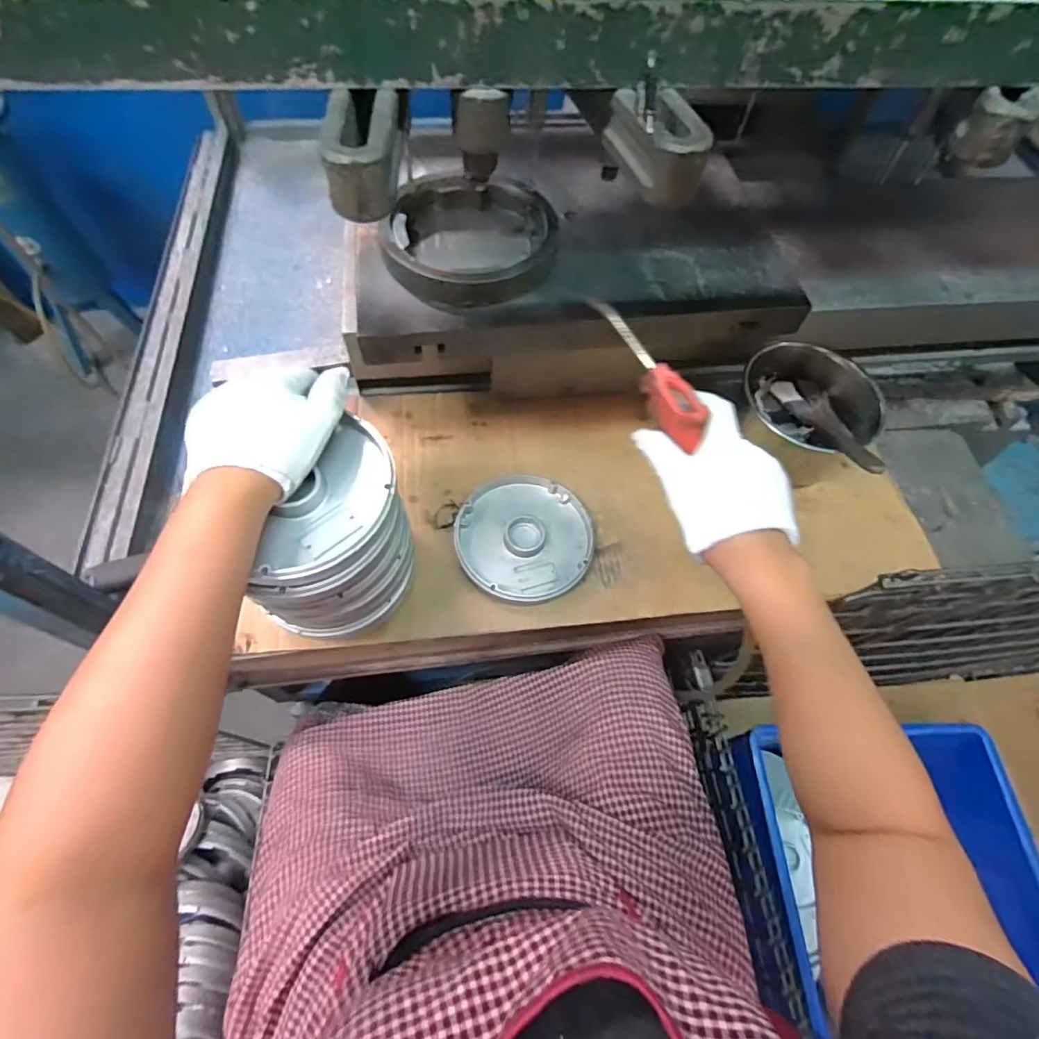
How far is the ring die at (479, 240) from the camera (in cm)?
50.9
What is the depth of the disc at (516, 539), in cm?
54.9
